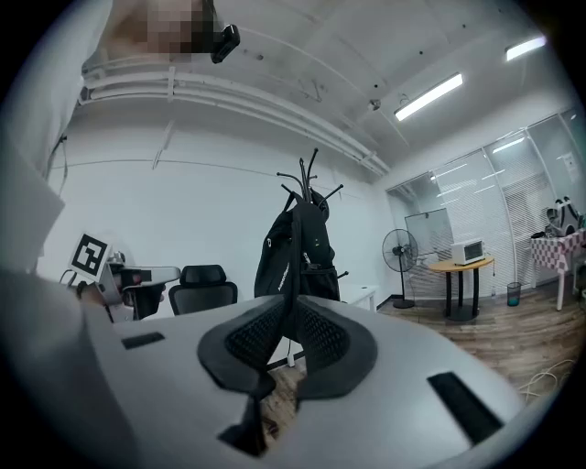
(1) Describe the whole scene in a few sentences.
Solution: A fisheye camera looks past a pale gripper with dark jaws into a bright room with white walls and a wood-look floor. A coat rack hung with black items stands in the middle, with a black office chair to its left. On the right are a standing fan, a small yellow-topped table with a white appliance on it, and glass partitions with blinds.
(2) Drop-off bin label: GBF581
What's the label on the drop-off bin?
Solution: The drop-off bin is labelled GBF581.
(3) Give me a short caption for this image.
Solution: Wide-angle gripper view of an office
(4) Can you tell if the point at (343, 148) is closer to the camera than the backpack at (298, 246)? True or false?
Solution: False
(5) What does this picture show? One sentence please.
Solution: A fisheye view of a white-walled room, with black gripper jaws in front and a coat rack holding black bags behind them.
